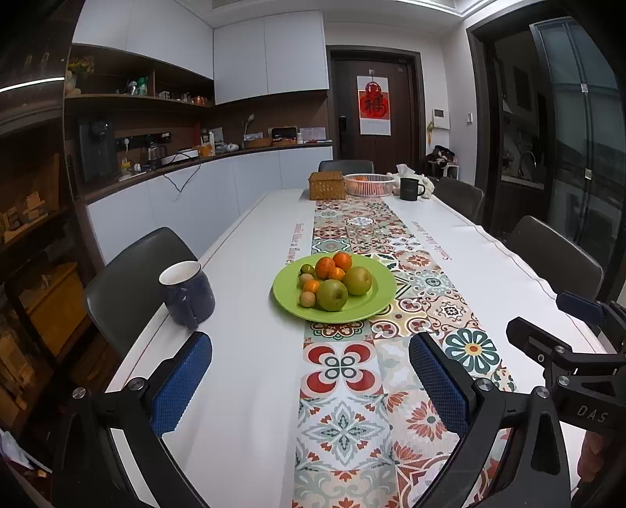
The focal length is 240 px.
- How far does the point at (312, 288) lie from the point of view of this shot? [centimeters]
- 39.4 centimeters
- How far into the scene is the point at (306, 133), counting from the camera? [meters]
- 2.049 meters
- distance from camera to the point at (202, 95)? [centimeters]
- 178.1 centimeters
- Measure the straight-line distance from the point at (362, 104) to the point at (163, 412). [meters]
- 2.707 meters
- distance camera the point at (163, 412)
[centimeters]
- 6.1 centimeters
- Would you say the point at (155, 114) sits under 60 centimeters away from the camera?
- No
